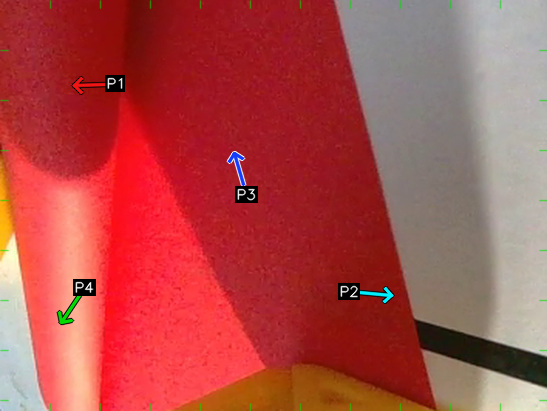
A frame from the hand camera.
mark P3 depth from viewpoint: 0.08 metres
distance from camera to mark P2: 0.08 metres
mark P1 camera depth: 0.08 metres
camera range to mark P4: 0.12 metres
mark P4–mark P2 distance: 0.07 metres
